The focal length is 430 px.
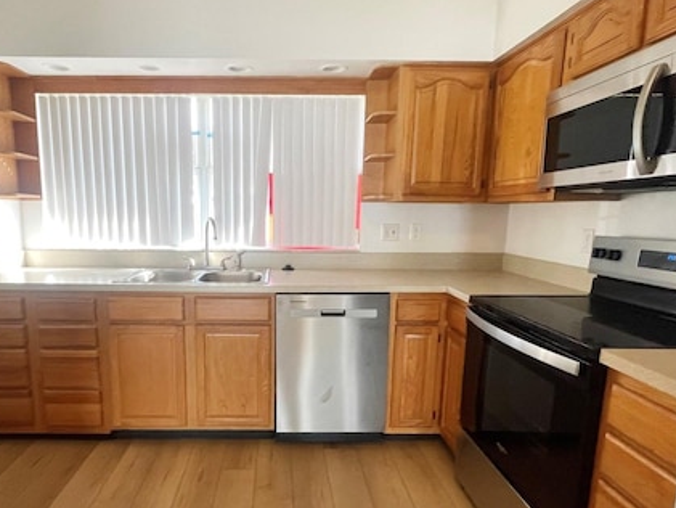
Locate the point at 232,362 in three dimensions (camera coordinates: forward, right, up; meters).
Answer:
(2.37, -0.62, -0.63)

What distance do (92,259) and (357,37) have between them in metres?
2.23

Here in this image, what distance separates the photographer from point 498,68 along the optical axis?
8.64ft

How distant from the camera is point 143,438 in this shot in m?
2.38

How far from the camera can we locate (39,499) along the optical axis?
5.90ft

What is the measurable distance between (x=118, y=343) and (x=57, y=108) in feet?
5.53

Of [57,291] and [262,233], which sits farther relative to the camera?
[262,233]

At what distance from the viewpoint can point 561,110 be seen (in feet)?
6.40

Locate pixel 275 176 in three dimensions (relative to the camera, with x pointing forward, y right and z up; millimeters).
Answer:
(2932, -450, 527)

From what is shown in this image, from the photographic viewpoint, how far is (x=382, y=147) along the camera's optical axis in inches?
116

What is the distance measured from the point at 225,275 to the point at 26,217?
1491 millimetres

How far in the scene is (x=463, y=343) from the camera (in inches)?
89.7

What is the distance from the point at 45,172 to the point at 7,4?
3.23ft

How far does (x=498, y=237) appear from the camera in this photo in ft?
10.1

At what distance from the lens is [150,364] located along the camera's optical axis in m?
2.31

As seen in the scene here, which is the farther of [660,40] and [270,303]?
[270,303]

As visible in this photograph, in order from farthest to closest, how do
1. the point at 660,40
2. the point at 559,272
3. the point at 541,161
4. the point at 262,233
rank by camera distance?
the point at 262,233 > the point at 559,272 > the point at 541,161 > the point at 660,40

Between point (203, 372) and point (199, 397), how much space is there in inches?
6.3

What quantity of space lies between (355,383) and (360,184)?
1.33 m

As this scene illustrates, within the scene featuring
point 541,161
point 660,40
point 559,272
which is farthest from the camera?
point 559,272

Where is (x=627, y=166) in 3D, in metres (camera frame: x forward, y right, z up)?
(1.58, 0.95, 0.28)

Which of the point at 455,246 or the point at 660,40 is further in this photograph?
the point at 455,246

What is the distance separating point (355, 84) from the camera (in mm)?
2908
